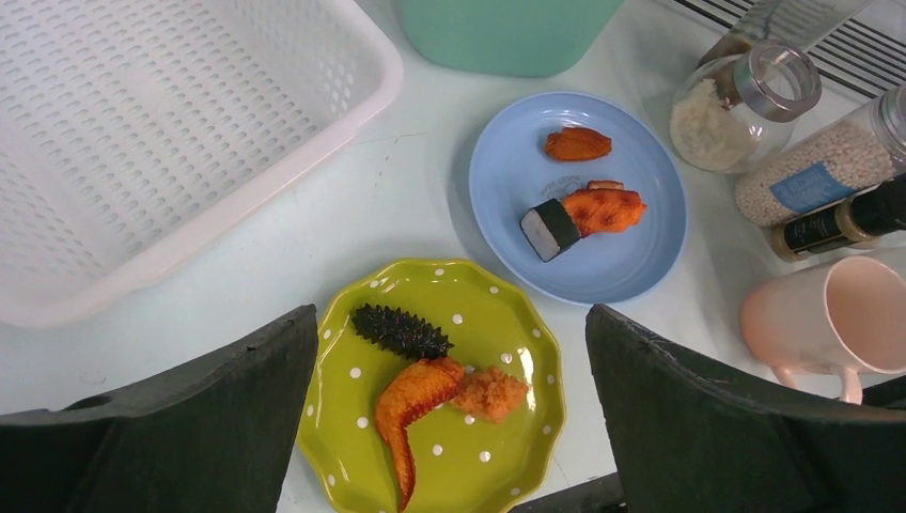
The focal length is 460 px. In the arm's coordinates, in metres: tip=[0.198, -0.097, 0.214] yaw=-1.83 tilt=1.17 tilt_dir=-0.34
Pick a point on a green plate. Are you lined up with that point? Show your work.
Green plate: pixel (482, 460)
Where the gripper would land if lowered vertically: (407, 360)
Gap right in the image ≈ 0.056 m
Gap up in the image ≈ -0.070 m
Image right, in the arm's axes = (cos(yaw), sin(yaw)) = (cos(-1.83), sin(-1.83)) = (-0.256, -0.967)
Image up, in the arm's axes = (-sin(yaw), cos(yaw)) = (0.967, -0.256)
Move = gap right × image right + gap up × image up = 0.056 × (-0.256, -0.967) + (-0.070) × (0.967, -0.256) = (-0.082, -0.036) m
New position = tip + move = (0.198, -0.097) + (-0.082, -0.036) = (0.116, -0.133) m
Length of the move = √((-0.082)² + (-0.036)²) = 0.090 m
Lined up (within 0.02 m)? 0.090 ≥ 0.02, so no
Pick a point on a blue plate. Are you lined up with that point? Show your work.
Blue plate: pixel (614, 264)
Where the gripper would land if lowered vertically: (407, 360)
Gap right in the image ≈ 0.180 m
Gap up in the image ≈ 0.084 m
Image right, in the arm's axes = (cos(yaw), sin(yaw)) = (cos(-1.83), sin(-1.83)) = (-0.256, -0.967)
Image up, in the arm's axes = (-sin(yaw), cos(yaw)) = (0.967, -0.256)
Move = gap right × image right + gap up × image up = 0.180 × (-0.256, -0.967) + 0.084 × (0.967, -0.256) = (0.035, -0.196) m
New position = tip + move = (0.198, -0.097) + (0.035, -0.196) = (0.233, -0.293) m
Length of the move = √(0.035² + (-0.196)²) = 0.199 m
Lined up (within 0.02 m)? 0.199 ≥ 0.02, so no
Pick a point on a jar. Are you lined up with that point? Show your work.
Jar: pixel (744, 96)
Where the gripper would land if lowered vertically: (407, 360)
Gap right in the image ≈ 0.262 m
Gap up in the image ≈ 0.204 m
Image right, in the arm's axes = (cos(yaw), sin(yaw)) = (cos(-1.83), sin(-1.83)) = (-0.256, -0.967)
Image up, in the arm's axes = (-sin(yaw), cos(yaw)) = (0.967, -0.256)
Move = gap right × image right + gap up × image up = 0.262 × (-0.256, -0.967) + 0.204 × (0.967, -0.256) = (0.130, -0.306) m
New position = tip + move = (0.198, -0.097) + (0.130, -0.306) = (0.328, -0.403) m
Length of the move = √(0.130² + (-0.306)²) = 0.332 m
Lined up (within 0.02 m)? 0.332 ≥ 0.02, so no
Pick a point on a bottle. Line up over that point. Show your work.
Bottle: pixel (867, 216)
Where the gripper would land if lowered vertically: (407, 360)
Gap right in the image ≈ 0.359 m
Gap up in the image ≈ 0.109 m
Image right, in the arm's axes = (cos(yaw), sin(yaw)) = (cos(-1.83), sin(-1.83)) = (-0.256, -0.967)
Image up, in the arm's axes = (-sin(yaw), cos(yaw)) = (0.967, -0.256)
Move = gap right × image right + gap up × image up = 0.359 × (-0.256, -0.967) + 0.109 × (0.967, -0.256) = (0.013, -0.375) m
New position = tip + move = (0.198, -0.097) + (0.013, -0.375) = (0.211, -0.472) m
Length of the move = √(0.013² + (-0.375)²) = 0.375 m
Lined up already (within 0.02 m)? 0.375 ≥ 0.02, so no
